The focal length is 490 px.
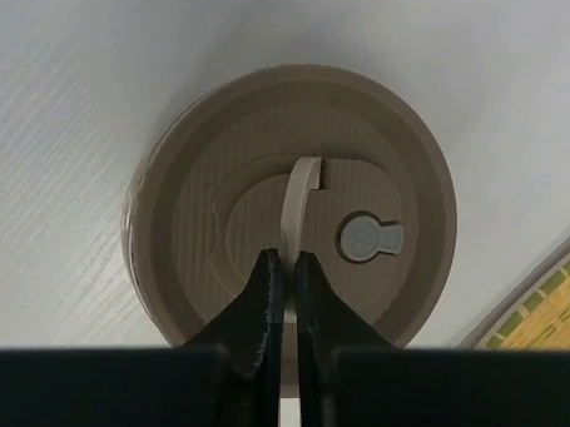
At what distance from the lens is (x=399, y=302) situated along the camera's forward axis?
6.66 inches

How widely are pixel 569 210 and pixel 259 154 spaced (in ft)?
0.633

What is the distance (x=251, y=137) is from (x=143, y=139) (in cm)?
7.4

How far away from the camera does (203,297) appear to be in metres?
0.167

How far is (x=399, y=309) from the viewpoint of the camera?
0.169 metres

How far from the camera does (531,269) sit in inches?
10.62

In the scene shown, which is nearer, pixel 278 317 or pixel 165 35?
pixel 278 317

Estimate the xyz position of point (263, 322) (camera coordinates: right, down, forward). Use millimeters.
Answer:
(-4, 20, 92)

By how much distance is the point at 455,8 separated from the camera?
0.223 meters

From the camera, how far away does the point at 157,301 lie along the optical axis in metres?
0.161

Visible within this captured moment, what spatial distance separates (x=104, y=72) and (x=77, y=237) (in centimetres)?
7.5

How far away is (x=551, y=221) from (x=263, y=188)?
18.4cm

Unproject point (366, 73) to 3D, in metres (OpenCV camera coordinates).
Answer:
(0.038, -0.065, 0.225)

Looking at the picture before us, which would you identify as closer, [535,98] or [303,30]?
[303,30]

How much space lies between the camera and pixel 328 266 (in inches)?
6.40

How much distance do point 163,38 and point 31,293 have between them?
0.130 metres

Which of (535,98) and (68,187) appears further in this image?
(535,98)

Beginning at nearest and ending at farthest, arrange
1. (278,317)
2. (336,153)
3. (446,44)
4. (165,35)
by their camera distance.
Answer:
(278,317), (336,153), (165,35), (446,44)

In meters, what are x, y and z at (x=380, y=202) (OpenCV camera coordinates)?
(0.032, -0.004, 0.163)

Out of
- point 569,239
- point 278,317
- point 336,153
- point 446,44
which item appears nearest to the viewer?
point 278,317

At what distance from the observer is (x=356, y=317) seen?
0.094 m

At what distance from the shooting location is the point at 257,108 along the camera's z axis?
161mm

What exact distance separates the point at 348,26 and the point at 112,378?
0.211 meters
